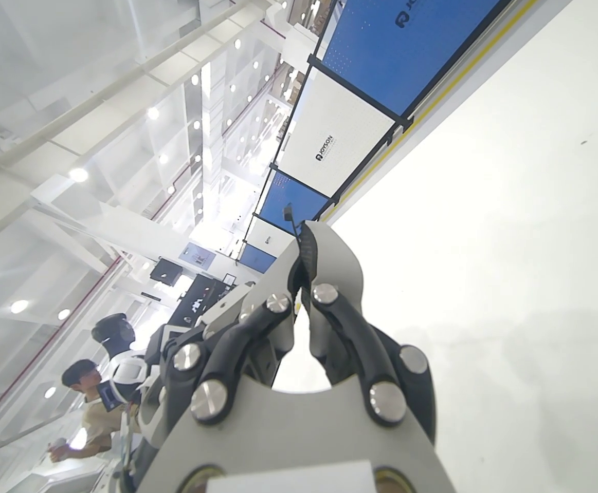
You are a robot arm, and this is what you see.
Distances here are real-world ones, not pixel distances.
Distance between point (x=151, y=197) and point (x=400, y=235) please 7736 mm
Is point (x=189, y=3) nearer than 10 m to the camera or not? yes
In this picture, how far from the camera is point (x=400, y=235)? 348 mm
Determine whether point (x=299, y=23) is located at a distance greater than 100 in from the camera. yes
